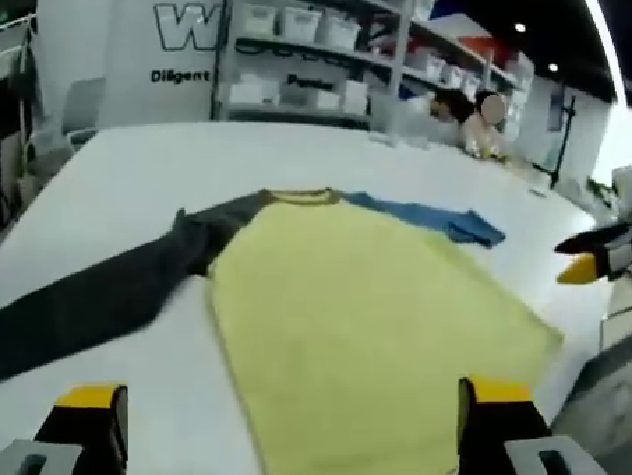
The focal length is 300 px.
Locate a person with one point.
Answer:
(473, 118)

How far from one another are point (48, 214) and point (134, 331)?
11.98 inches

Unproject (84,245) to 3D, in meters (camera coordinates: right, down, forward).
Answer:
(-0.274, 0.006, 0.274)

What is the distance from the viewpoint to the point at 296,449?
149mm

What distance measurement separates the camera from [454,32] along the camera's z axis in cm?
312.9

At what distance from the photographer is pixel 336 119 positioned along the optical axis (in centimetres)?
276.7

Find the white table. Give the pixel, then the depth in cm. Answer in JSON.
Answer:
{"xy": [145, 180], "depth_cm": 45.4}

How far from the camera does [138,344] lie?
0.19 m

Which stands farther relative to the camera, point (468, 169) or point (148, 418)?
point (468, 169)

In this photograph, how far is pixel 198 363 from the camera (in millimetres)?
191

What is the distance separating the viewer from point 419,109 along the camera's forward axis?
1.76 meters

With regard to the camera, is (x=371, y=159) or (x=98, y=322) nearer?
(x=98, y=322)

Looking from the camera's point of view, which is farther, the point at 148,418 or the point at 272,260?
the point at 272,260

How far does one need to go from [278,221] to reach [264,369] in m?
0.22

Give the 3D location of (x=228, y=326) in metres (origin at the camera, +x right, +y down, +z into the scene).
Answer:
(-0.071, 0.072, 0.227)

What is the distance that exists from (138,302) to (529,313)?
17.71 inches

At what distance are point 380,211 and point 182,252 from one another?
32.2 centimetres

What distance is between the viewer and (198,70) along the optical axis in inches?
84.95

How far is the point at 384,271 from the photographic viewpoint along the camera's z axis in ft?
1.09
